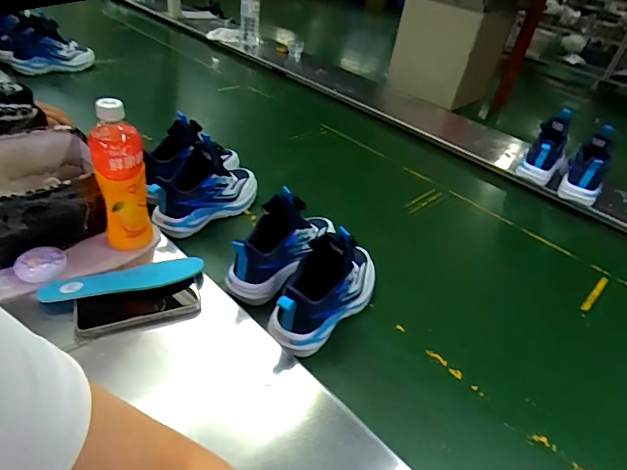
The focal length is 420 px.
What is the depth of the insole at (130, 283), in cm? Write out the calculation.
Opposite edges: (36, 297), (203, 266)
Actual span parallel to the image plane ≈ 23.2 cm
Span in the image = √((203 − 36)² + (297 − 266)²) = 170 px
Depth = focal length × actual span / span in the image = 420 × 23.2 / 170 = 57.3 cm
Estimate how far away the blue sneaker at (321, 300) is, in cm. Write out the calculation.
Opposite edges: (274, 338), (364, 248)
Actual span parallel to the image plane ≈ 18.0 cm
Span in the image = √((364 − 274)² + (338 − 248)²) = 127 px
Depth = focal length × actual span / span in the image = 420 × 18.0 / 127 = 59.5 cm
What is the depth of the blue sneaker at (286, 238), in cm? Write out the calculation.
Opposite edges: (305, 204), (226, 289)
Actual span parallel to the image plane ≈ 17.9 cm
Span in the image = √((305 − 226)² + (289 − 204)²) = 116 px
Depth = focal length × actual span / span in the image = 420 × 17.9 / 116 = 64.8 cm
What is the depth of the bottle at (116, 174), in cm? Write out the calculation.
Opposite edges: (105, 97), (136, 249)
Actual span parallel to the image plane ≈ 21.8 cm
Span in the image = √((136 − 105)² + (249 − 97)²) = 155 px
Depth = focal length × actual span / span in the image = 420 × 21.8 / 155 = 59.1 cm
